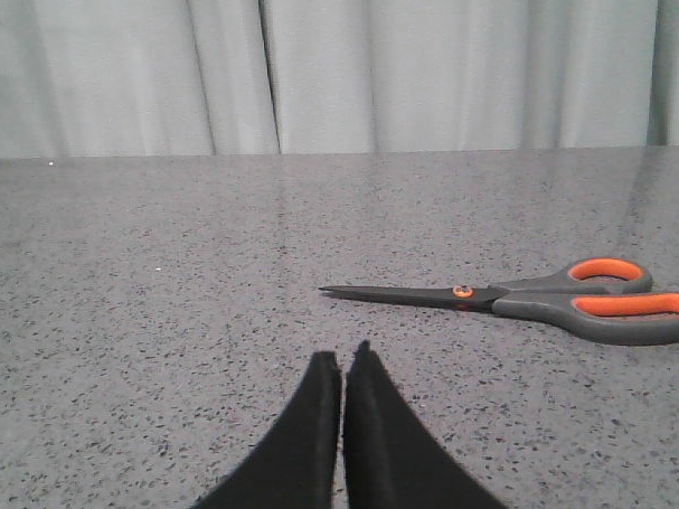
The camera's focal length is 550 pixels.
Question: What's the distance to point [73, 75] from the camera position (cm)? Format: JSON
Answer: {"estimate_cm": 57.8}

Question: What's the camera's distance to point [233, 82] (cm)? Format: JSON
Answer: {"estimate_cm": 57.1}

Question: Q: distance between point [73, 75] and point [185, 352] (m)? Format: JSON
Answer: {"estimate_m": 0.434}

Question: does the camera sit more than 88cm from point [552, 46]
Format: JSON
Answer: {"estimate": false}

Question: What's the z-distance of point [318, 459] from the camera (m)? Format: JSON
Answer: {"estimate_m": 0.076}

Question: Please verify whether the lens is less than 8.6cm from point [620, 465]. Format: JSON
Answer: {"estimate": false}

